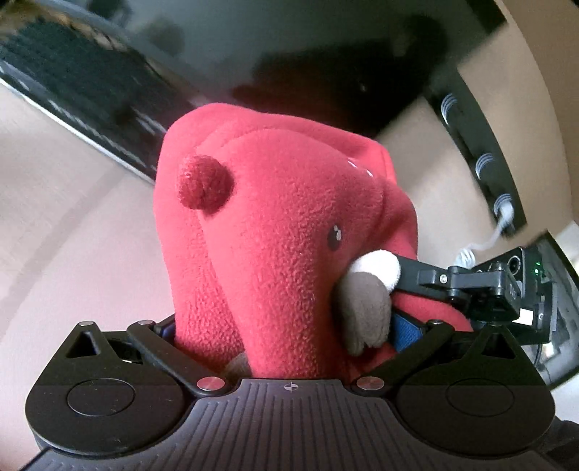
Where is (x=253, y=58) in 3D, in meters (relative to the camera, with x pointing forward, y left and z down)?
(0.258, 0.036, -0.210)

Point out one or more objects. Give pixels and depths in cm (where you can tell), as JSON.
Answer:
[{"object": "red fleece garment", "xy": [282, 232]}, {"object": "beige desk", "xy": [54, 217], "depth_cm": 17.1}, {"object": "black power strip", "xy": [481, 152], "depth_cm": 41.1}, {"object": "black keyboard", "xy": [72, 91]}]

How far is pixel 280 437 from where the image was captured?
45mm

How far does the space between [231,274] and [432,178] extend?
0.52 meters

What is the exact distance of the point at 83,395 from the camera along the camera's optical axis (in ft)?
0.15

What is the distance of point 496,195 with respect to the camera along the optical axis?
46.6 cm

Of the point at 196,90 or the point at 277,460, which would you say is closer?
the point at 277,460

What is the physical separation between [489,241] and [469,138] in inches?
12.67

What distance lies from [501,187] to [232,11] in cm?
60.0

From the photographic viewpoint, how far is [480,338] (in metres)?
0.07

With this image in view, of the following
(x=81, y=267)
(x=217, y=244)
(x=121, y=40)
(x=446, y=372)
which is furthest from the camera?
(x=121, y=40)

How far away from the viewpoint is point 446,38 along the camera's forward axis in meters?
0.23

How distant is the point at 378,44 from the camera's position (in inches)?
9.73

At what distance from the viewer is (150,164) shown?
251 mm

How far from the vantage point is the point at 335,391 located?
0.195 ft

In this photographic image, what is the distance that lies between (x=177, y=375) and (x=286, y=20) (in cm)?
32.9

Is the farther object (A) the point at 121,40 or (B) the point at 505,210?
(B) the point at 505,210

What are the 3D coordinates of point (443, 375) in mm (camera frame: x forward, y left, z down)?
(59, -43, 36)
